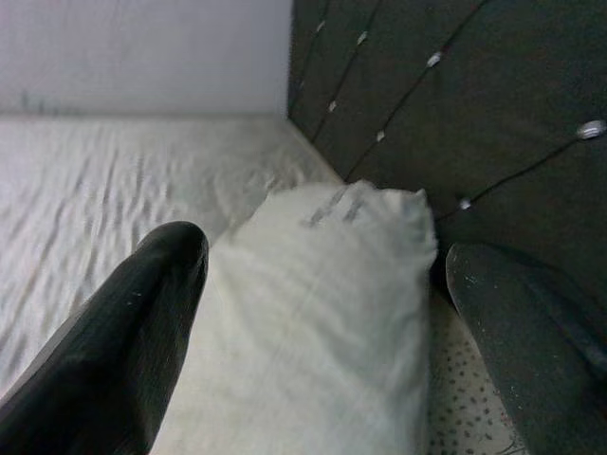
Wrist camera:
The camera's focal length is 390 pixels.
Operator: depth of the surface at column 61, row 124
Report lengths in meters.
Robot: 1.18 m
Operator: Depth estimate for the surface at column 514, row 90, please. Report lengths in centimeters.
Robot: 49 cm
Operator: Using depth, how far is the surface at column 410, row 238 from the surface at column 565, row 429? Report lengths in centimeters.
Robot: 51 cm
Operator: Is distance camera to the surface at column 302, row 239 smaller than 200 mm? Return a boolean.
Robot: false
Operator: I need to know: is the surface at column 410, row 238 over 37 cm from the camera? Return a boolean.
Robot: true
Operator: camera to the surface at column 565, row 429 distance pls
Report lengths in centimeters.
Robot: 6 cm
